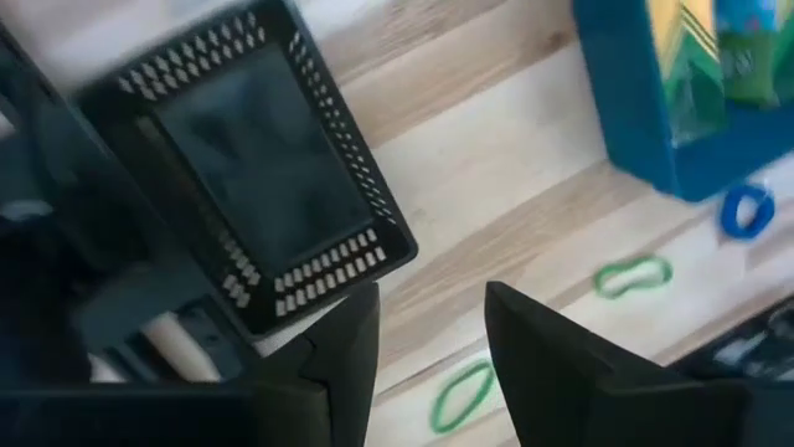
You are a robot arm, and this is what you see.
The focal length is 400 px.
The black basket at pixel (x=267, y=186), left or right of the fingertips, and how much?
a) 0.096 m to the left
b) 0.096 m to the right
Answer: a) 0.096 m to the left
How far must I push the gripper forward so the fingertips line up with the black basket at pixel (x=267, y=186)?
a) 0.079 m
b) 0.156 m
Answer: b) 0.156 m
